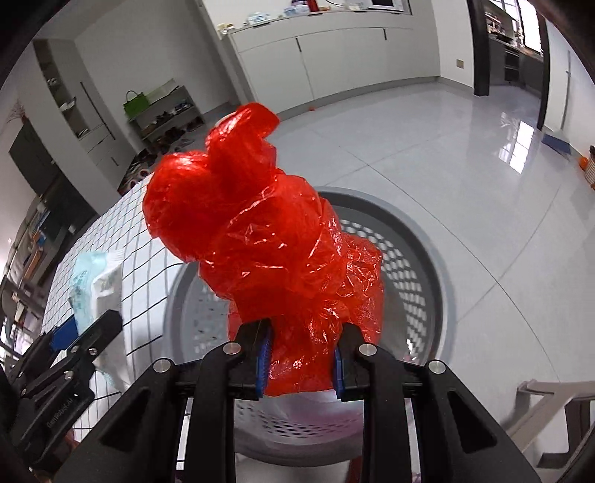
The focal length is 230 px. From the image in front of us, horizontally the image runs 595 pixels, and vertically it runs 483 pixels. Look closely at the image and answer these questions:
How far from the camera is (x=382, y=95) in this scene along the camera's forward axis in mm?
1505

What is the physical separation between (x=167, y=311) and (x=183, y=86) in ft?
9.521

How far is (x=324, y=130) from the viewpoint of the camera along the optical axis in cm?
129.0

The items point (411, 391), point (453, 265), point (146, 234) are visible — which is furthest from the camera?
point (453, 265)

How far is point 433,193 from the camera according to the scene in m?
0.786

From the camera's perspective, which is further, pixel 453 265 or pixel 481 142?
pixel 481 142

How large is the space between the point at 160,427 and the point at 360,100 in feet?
6.640

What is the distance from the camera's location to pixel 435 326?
0.470 ft

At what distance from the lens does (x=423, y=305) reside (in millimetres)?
177

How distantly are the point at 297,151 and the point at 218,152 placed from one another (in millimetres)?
1262

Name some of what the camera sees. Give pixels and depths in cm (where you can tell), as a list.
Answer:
- grey chair [550,405]
- crumpled red plastic bag [268,230]: 8.4 cm
- open grey basket [420,275]: 18.4 cm
- wipes pack [95,282]

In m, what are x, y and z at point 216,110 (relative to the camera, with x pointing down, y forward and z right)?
(-1.863, 2.403, -1.065)

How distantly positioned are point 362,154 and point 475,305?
86.7 cm

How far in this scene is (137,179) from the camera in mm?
1744

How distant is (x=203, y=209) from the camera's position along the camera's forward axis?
0.256ft

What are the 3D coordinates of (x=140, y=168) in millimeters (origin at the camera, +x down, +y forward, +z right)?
(-969, 2001, -1787)

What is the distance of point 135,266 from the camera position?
0.303 meters

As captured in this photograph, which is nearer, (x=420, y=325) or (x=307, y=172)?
(x=420, y=325)
